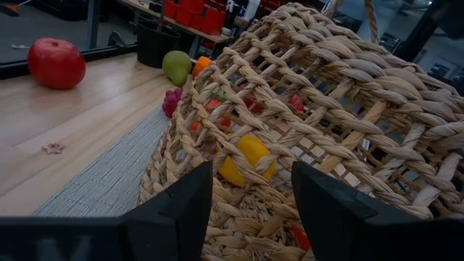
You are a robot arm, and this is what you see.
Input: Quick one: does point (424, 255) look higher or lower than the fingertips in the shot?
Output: lower
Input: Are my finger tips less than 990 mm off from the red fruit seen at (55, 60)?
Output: yes
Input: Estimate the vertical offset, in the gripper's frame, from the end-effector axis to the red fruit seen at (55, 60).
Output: 34 mm up
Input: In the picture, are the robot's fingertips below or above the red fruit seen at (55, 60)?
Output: below
